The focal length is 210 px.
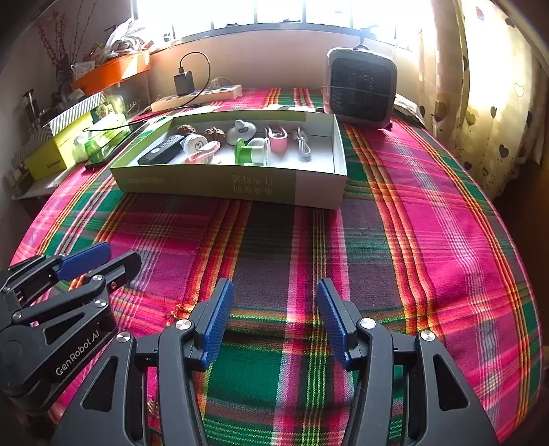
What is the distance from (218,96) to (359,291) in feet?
1.674

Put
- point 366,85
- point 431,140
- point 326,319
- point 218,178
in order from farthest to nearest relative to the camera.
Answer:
point 431,140
point 366,85
point 218,178
point 326,319

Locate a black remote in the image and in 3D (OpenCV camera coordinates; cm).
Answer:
(161, 151), at (-13.1, -9.3, 21.2)

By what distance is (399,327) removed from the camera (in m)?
0.103

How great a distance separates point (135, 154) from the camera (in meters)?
0.211

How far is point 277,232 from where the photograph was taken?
15.8 centimetres

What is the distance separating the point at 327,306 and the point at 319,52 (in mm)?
649

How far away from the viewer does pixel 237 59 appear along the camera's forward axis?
0.476 meters

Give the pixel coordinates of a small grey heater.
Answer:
(360, 89)

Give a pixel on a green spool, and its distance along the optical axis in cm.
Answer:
(247, 151), 19.0 cm

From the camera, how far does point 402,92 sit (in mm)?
459

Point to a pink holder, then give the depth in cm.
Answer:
[278,139], 22.2 cm

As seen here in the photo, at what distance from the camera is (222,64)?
1.599ft

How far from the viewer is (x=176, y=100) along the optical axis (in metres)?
0.435

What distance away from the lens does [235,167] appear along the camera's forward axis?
0.503 ft

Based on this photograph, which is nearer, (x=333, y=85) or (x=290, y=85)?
(x=333, y=85)

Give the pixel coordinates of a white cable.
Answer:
[304,144]

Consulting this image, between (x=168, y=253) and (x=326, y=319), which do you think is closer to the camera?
(x=326, y=319)

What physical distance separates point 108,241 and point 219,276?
0.125 meters

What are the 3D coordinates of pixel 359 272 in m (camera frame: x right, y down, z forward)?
(0.059, 0.029, 0.133)

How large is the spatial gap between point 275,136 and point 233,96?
30.4 cm

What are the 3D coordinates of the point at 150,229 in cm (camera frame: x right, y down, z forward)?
(-10.8, -0.1, 16.5)
